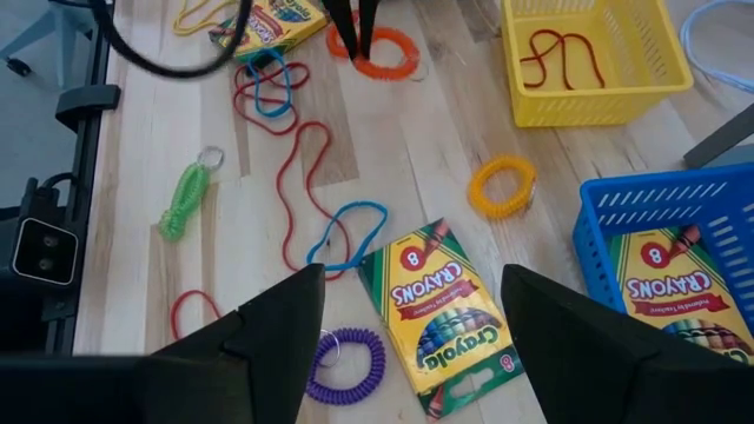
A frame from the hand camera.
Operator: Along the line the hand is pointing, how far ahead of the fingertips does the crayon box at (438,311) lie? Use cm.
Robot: Approximately 11.9cm.
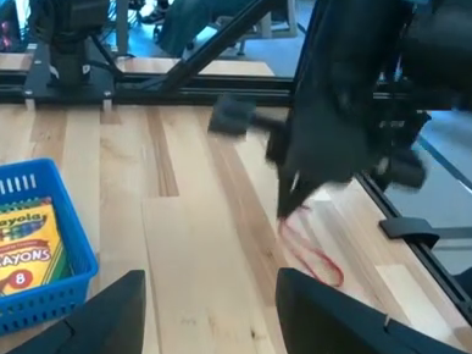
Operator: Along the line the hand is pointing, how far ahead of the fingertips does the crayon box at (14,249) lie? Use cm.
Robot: Approximately 19.2cm.
